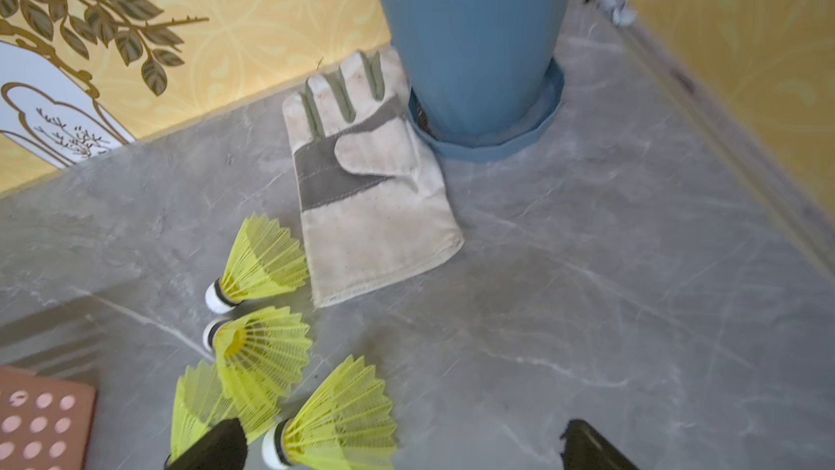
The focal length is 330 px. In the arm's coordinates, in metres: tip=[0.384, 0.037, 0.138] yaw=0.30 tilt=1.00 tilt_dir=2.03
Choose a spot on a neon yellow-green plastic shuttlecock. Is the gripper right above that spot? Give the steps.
Neon yellow-green plastic shuttlecock: at (261, 345)
Going straight down, the gripper lands at: (446, 446)
Gap right in the picture ≈ -0.138 m
Gap up in the picture ≈ 0.062 m
Picture right, in the arm's axes = (cos(yaw), sin(yaw)) = (cos(0.30), sin(0.30)) = (0.955, 0.296)
Picture up, in the arm's axes = (-sin(yaw), cos(yaw)) = (-0.296, 0.955)
Move = gap right × picture right + gap up × picture up = -0.138 × (0.955, 0.296) + 0.062 × (-0.296, 0.955) = (-0.150, 0.018) m
Target = tip + move = (0.384, 0.037) + (-0.150, 0.018) = (0.234, 0.055) m
Length of the move = √((-0.150)² + 0.018²) = 0.151 m
Lined up (within 0.02 m)? 0.151 ≥ 0.02, so no
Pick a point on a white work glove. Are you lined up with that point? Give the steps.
White work glove: at (379, 226)
Going straight down, the gripper lands at: (446, 446)
Gap right in the picture ≈ -0.045 m
Gap up in the picture ≈ 0.150 m
Picture right, in the arm's axes = (cos(yaw), sin(yaw)) = (cos(0.30), sin(0.30)) = (0.955, 0.296)
Picture up, in the arm's axes = (-sin(yaw), cos(yaw)) = (-0.296, 0.955)
Move = gap right × picture right + gap up × picture up = -0.045 × (0.955, 0.296) + 0.150 × (-0.296, 0.955) = (-0.087, 0.130) m
Target = tip + move = (0.384, 0.037) + (-0.087, 0.130) = (0.297, 0.167) m
Length of the move = √((-0.087)² + 0.130²) = 0.156 m
Lined up (within 0.02 m)? 0.156 ≥ 0.02, so no
